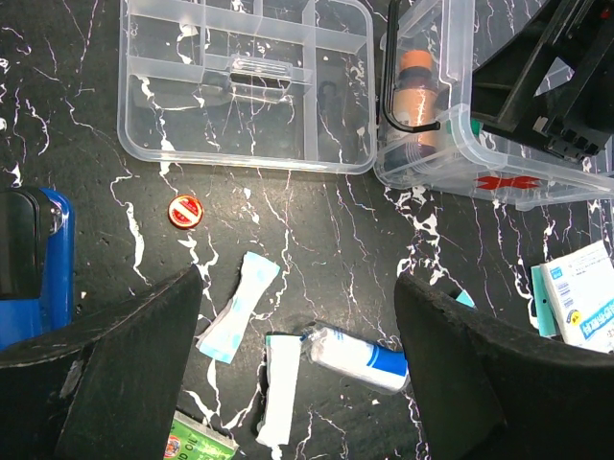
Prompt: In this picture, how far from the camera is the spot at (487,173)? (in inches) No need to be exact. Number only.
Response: 11

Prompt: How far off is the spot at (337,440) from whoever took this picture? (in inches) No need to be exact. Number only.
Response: 13

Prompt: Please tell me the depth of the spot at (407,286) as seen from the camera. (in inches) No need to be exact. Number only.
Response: 5

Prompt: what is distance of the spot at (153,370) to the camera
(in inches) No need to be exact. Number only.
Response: 4

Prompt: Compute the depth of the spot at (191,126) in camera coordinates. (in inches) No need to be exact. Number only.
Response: 12

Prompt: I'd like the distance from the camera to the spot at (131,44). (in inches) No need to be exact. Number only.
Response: 11

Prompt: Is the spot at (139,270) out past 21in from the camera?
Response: No.

